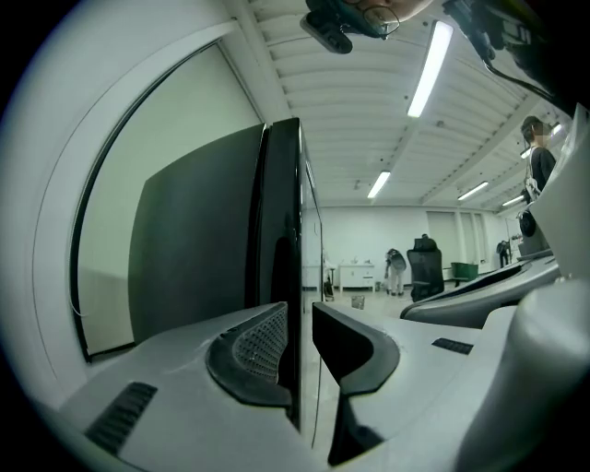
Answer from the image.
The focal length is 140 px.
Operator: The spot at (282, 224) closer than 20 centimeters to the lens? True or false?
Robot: True.
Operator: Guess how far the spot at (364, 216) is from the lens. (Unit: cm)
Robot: Close to 409.3 centimeters.
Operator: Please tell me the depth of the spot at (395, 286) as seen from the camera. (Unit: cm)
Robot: Maybe 304.4 centimeters.
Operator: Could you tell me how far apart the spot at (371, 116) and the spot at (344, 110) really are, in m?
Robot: It comes to 0.457 meters.
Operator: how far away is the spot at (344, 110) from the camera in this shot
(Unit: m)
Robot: The depth is 1.590 meters.
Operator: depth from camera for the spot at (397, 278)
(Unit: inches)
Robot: Close to 119.3 inches.
